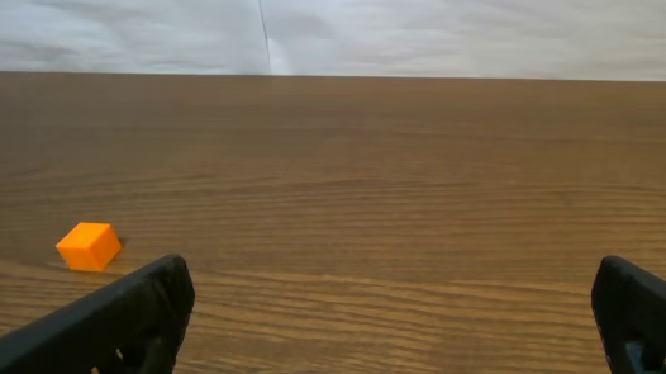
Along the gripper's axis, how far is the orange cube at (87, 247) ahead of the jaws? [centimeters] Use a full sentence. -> Along the tool axis, the orange cube at (87, 247) sits beyond the tool tip by 16.2 cm.
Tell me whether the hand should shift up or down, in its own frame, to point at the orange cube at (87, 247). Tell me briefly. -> Move down.
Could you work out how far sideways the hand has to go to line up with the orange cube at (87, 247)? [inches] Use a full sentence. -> Relative to the jaws, the side-to-side position of the orange cube at (87, 247) is 9.2 in left.
